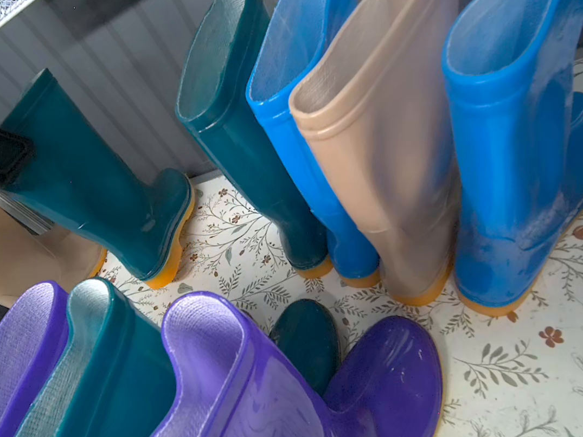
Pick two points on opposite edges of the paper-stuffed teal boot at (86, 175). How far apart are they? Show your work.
Actual size ≈ 27.4 cm
Edges: (8, 116), (181, 248)
Size in pixels = √((181 − 8)² + (248 − 116)²) = 218 px
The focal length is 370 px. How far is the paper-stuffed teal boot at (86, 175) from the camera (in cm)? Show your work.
Depth = focal length × actual size / size in pixels = 370 × 27.4 / 218 = 46.5 cm
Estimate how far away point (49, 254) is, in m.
0.638
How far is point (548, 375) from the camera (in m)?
0.308
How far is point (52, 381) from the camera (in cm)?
17.9
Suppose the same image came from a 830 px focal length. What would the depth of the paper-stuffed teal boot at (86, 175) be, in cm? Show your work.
Depth = focal length × actual size / size in pixels = 830 × 27.4 / 218 = 104.3 cm
